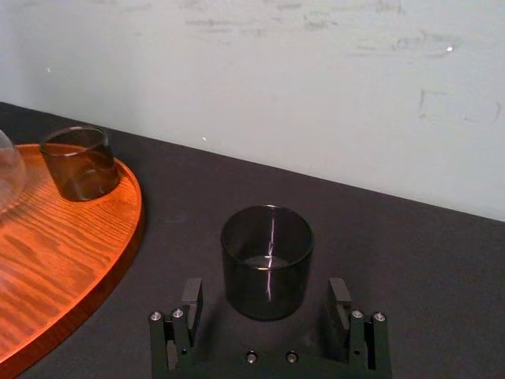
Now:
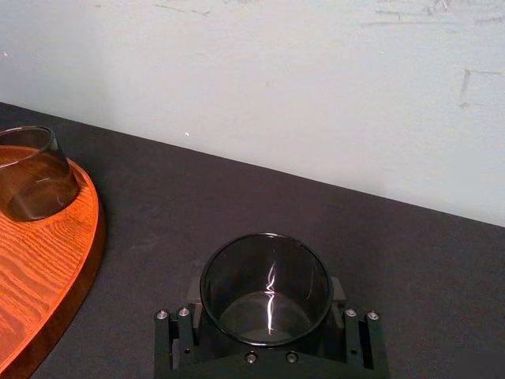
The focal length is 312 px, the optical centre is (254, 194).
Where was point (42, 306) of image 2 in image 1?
[104, 258]
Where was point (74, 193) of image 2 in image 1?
[116, 182]
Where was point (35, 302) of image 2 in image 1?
[98, 255]
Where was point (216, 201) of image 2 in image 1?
[231, 190]
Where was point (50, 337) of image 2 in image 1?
[115, 277]
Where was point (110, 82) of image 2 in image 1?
[141, 94]
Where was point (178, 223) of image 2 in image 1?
[202, 205]
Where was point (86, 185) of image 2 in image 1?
[126, 175]
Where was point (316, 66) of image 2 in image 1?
[311, 85]
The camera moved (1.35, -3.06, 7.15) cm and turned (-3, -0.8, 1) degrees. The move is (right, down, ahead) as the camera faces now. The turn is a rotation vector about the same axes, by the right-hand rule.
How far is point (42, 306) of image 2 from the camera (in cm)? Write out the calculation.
In image 1: (104, 258)
Lens distortion: small
Corrected for the turn = (104, 258) rotated by (3, 0.8, -1) degrees = (112, 243)
Disparity in x = 112 - 42 = 70 px
Pixels from centre = 112 - 254 = -142 px
Depth = (focal length * move right - pixels from centre * move ahead) / disparity = (312 * 1.35 - (-142) * 7.15) / 70 = (421.2 - (-1015.3)) / 70 = 1436.5 / 70 = 20.5 cm
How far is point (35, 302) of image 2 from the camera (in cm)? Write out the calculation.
In image 1: (98, 255)
Lens distortion: small
Corrected for the turn = (98, 255) rotated by (3, 0.8, -1) degrees = (106, 240)
Disparity in x = 106 - 35 = 71 px
Pixels from centre = 106 - 254 = -148 px
Depth = (focal length * move right - pixels from centre * move ahead) / disparity = (312 * 1.35 - (-148) * 7.15) / 71 = (421.2 - (-1058.2)) / 71 = 1479.4 / 71 = 20.8 cm
